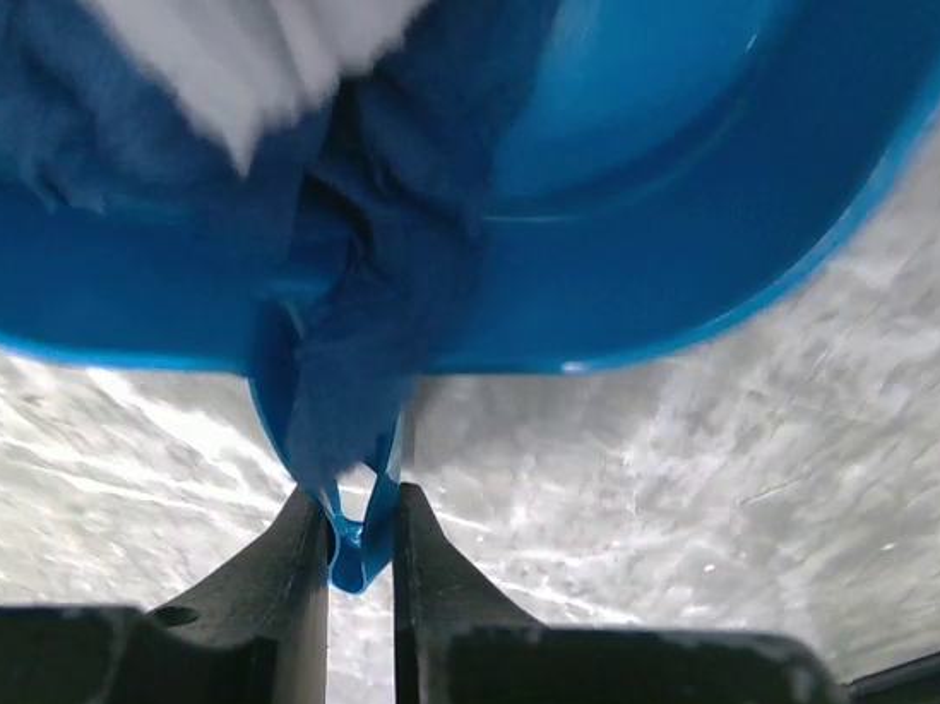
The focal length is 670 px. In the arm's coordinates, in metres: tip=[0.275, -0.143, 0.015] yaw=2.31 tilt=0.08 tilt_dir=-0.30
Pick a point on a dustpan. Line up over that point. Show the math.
Dustpan: pixel (675, 206)
Going straight down, the gripper lands at: (375, 463)
Error right in the image ≈ 0.041 m
Error up in the image ≈ 0.078 m
Image right, in the arm's axes = (cos(yaw), sin(yaw)) = (cos(2.31), sin(2.31)) = (-0.674, 0.739)
Image up, in the arm's axes = (-sin(yaw), cos(yaw)) = (-0.739, -0.674)
Move = error right × image right + error up × image up = 0.041 × (-0.674, 0.739) + 0.078 × (-0.739, -0.674) = (-0.085, -0.022) m
New position = tip + move = (0.275, -0.143) + (-0.085, -0.022) = (0.190, -0.165) m
Distance to move = √((-0.085)² + (-0.022)²) = 0.088 m
Lined up to begin with (within 0.02 m)? 0.088 ≥ 0.02, so no
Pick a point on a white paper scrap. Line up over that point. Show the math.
White paper scrap: pixel (255, 53)
Going straight down, the gripper lands at: (375, 463)
Error right in the image ≈ -0.009 m
Error up in the image ≈ 0.097 m
Image right, in the arm's axes = (cos(yaw), sin(yaw)) = (cos(2.31), sin(2.31)) = (-0.674, 0.739)
Image up, in the arm's axes = (-sin(yaw), cos(yaw)) = (-0.739, -0.674)
Move = error right × image right + error up × image up = -0.009 × (-0.674, 0.739) + 0.097 × (-0.739, -0.674) = (-0.066, -0.072) m
New position = tip + move = (0.275, -0.143) + (-0.066, -0.072) = (0.209, -0.215) m
Distance to move = √((-0.066)² + (-0.072)²) = 0.098 m
Lined up to begin with (within 0.02 m)? 0.098 ≥ 0.02, so no
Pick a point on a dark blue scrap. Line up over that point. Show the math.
Dark blue scrap: pixel (367, 257)
Going straight down, the gripper lands at: (375, 463)
Error right in the image ≈ 0.002 m
Error up in the image ≈ 0.071 m
Image right, in the arm's axes = (cos(yaw), sin(yaw)) = (cos(2.31), sin(2.31)) = (-0.674, 0.739)
Image up, in the arm's axes = (-sin(yaw), cos(yaw)) = (-0.739, -0.674)
Move = error right × image right + error up × image up = 0.002 × (-0.674, 0.739) + 0.071 × (-0.739, -0.674) = (-0.054, -0.046) m
New position = tip + move = (0.275, -0.143) + (-0.054, -0.046) = (0.221, -0.189) m
Distance to move = √((-0.054)² + (-0.046)²) = 0.071 m
Lined up to begin with (within 0.02 m)? 0.071 ≥ 0.02, so no
